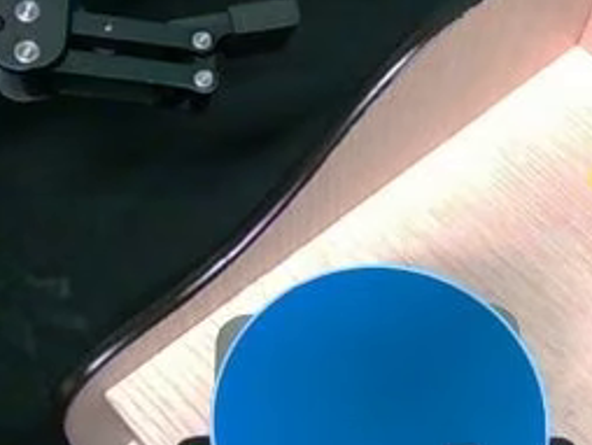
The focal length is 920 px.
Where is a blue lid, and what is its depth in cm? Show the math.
Pixel: (378, 413)
Edge pixels: (213, 428), (548, 428)
Size in pixels = 548 - 213 = 335 px
True size ≈ 4.6 cm
Distance from the camera = focal length · true size / size in pixels = 920 · 4.6 / 335 = 12.6 cm
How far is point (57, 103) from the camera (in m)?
0.359
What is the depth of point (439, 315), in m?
0.136
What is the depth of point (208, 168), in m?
0.348
